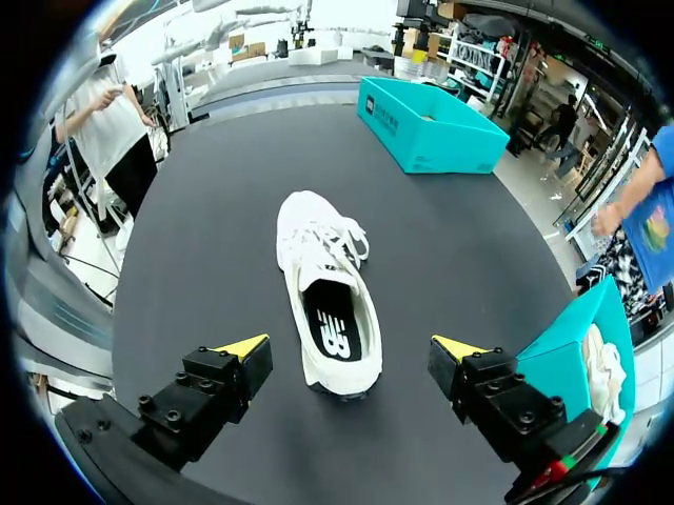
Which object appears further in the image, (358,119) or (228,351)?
(358,119)

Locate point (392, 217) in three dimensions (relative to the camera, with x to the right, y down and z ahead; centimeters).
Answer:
(7.2, -7.5, 38.4)

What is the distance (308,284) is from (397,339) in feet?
0.505

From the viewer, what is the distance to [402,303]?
301 millimetres

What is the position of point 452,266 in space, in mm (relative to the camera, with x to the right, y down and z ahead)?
(167, 12, 341)

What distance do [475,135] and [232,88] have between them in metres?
1.325

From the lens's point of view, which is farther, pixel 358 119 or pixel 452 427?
pixel 358 119

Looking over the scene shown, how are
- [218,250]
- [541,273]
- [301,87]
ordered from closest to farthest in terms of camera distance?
[218,250] → [541,273] → [301,87]

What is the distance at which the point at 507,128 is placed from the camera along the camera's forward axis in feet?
7.275

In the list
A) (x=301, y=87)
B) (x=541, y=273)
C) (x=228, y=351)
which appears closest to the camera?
(x=228, y=351)

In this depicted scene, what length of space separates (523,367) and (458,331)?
0.410ft

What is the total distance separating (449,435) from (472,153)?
56.9cm

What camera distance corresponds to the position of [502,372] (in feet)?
0.203

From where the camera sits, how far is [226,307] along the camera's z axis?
0.271m

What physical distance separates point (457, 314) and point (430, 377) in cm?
10.4

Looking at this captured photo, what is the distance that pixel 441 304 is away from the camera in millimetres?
305

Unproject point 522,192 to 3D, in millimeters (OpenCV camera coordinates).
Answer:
(1992, -784, 1921)

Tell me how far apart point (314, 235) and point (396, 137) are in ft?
1.194

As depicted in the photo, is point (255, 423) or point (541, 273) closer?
point (255, 423)

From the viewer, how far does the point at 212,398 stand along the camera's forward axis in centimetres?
5.3

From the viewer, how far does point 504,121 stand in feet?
6.911

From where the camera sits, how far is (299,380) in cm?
23.5

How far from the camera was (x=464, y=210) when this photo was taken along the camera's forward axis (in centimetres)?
41.8
